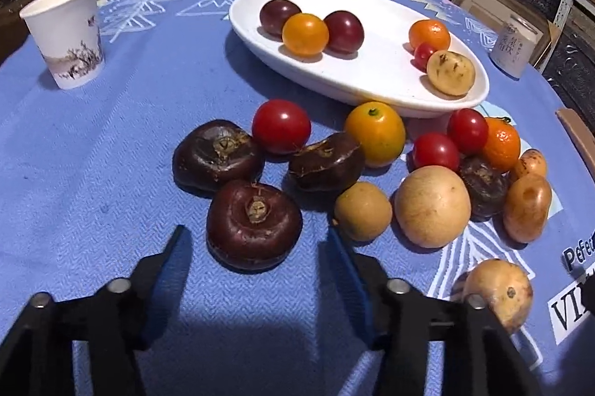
Does the glossy dark chestnut at x=253, y=222 fit in 1 in of space side to side? Answer yes or no. Answer: no
Which one's further back, the glossy dark chestnut at x=253, y=222 or the white oval ceramic dish at x=380, y=73? Tell me briefly. Answer: The white oval ceramic dish is the farther one.
